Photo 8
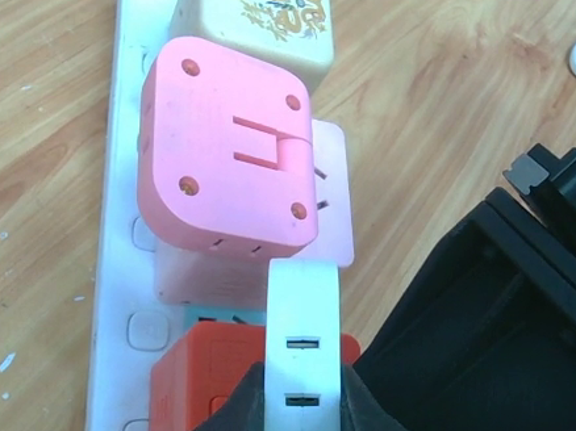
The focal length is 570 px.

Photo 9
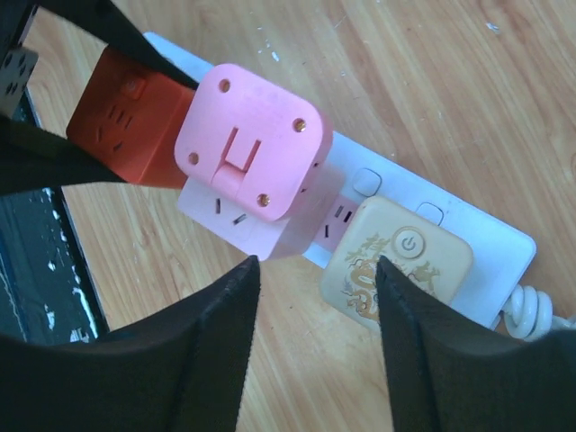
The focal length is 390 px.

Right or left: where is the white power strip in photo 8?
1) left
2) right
1
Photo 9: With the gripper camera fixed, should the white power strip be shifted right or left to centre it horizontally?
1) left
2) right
1
